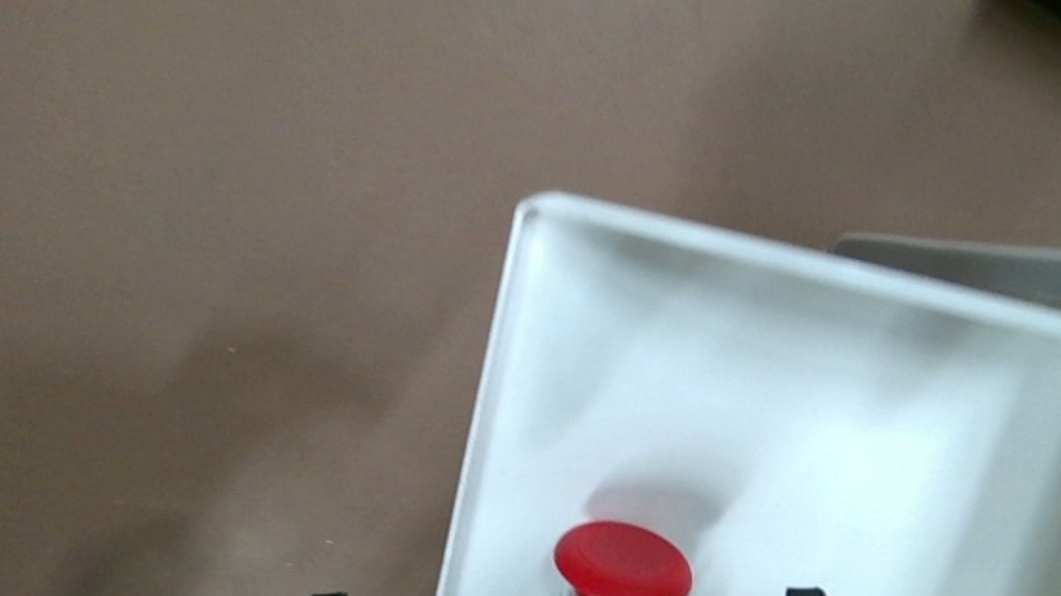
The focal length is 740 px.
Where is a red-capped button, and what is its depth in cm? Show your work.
Position in the image: (622, 570)
Edges: (554, 552), (691, 587)
Span in the image = √((691 - 554)² + (587 - 552)²) = 141 px
True span ≈ 3.7 cm
Depth = focal length × true span / span in the image = 740 × 3.7 / 141 = 19.4 cm
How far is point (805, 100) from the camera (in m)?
0.343
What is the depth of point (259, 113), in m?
0.336
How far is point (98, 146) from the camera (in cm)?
33.5
